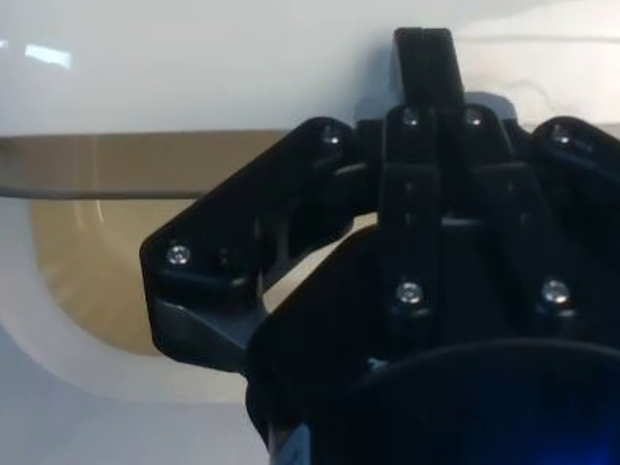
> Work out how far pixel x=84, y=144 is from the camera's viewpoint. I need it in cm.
27.5 centimeters, roughly.
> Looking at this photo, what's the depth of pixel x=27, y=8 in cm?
Estimated at 26.2 centimeters.
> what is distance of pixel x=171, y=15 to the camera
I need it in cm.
Estimated at 26.8 centimeters.
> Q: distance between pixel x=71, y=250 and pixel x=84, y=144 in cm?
Around 17.3 centimeters.
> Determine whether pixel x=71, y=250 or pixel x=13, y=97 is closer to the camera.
Going with pixel x=13, y=97.
